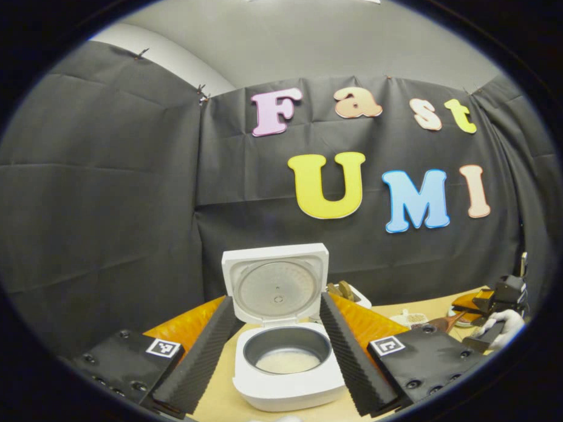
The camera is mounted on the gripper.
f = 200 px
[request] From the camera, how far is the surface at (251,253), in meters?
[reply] 0.43m
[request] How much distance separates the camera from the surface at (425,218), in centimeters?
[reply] 76cm
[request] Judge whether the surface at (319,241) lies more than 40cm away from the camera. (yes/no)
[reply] Yes
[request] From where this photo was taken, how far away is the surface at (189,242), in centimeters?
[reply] 93cm
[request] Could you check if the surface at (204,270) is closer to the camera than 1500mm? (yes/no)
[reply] Yes
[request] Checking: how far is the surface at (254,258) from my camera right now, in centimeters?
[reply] 42cm
